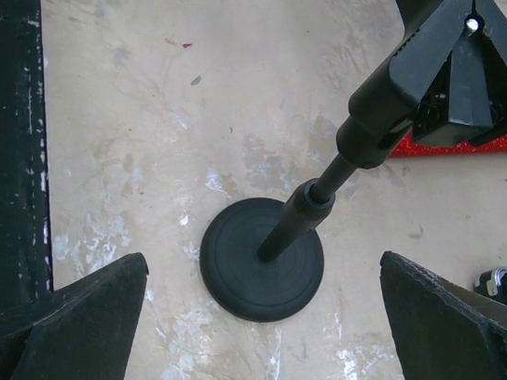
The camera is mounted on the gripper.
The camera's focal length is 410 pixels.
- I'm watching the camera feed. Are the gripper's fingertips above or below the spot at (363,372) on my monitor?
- above
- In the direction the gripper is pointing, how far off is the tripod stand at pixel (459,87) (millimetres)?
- 18 millimetres
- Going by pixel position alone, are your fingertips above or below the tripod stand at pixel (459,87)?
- below
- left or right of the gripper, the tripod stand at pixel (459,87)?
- right
